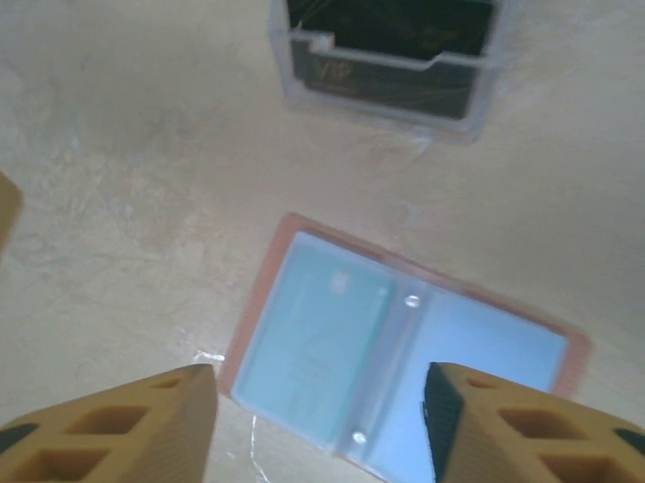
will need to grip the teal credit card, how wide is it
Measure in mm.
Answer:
Roughly 59 millimetres.
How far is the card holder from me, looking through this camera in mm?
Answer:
The camera is 198 millimetres from the card holder.
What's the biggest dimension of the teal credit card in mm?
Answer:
That's around 95 millimetres.
